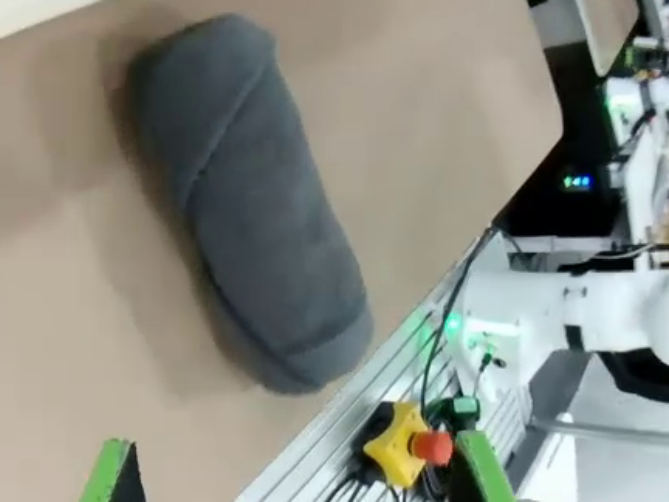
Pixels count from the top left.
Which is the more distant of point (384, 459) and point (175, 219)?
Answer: point (384, 459)
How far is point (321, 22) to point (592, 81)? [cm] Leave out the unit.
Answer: 136.1
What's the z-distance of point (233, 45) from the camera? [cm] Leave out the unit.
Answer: 27.0
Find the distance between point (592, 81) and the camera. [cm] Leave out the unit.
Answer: 149.4
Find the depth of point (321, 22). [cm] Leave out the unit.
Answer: 42.2
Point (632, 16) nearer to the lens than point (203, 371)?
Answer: No.
